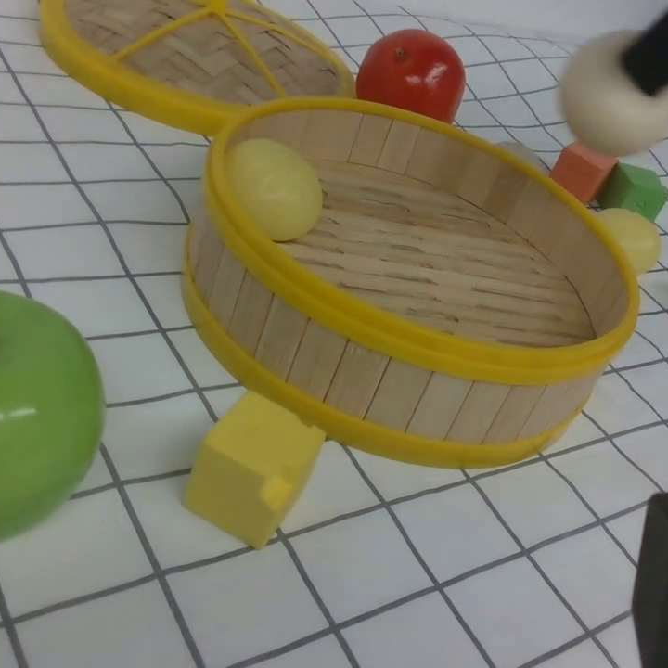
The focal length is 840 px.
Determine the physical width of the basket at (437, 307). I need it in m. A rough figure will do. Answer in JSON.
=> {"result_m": 0.18}
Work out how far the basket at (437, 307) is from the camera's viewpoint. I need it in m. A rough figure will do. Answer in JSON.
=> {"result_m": 0.41}
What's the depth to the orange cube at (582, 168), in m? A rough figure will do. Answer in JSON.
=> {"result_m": 0.62}
